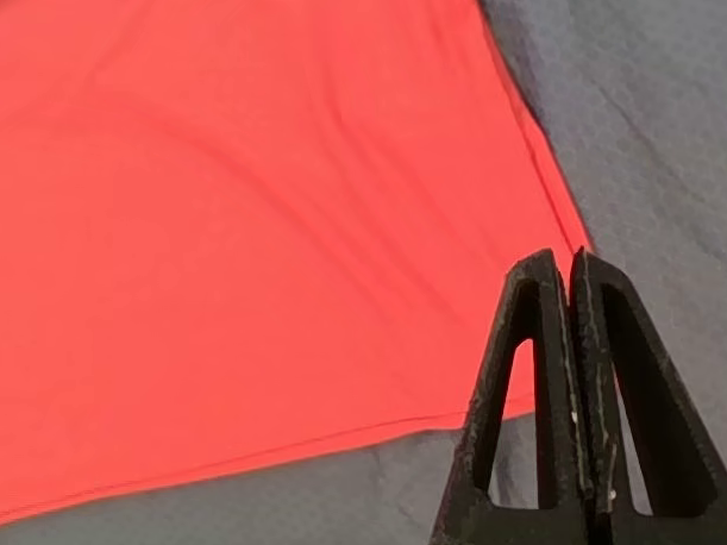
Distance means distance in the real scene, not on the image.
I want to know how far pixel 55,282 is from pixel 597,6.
It comes to 320 millimetres.

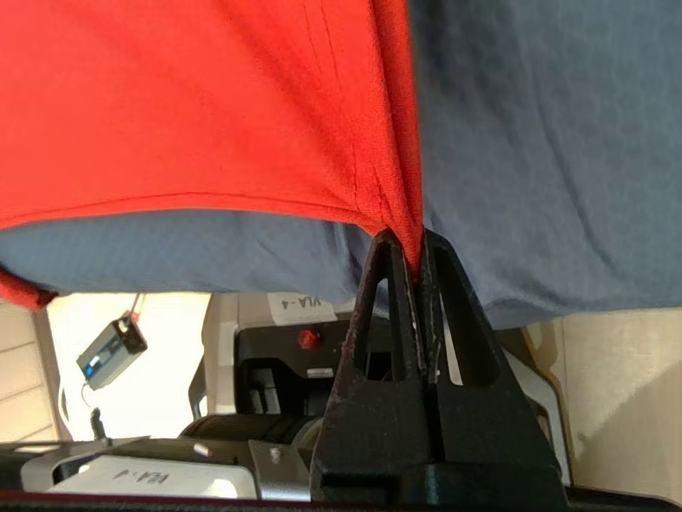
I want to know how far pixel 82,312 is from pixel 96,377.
It comes to 174 millimetres.

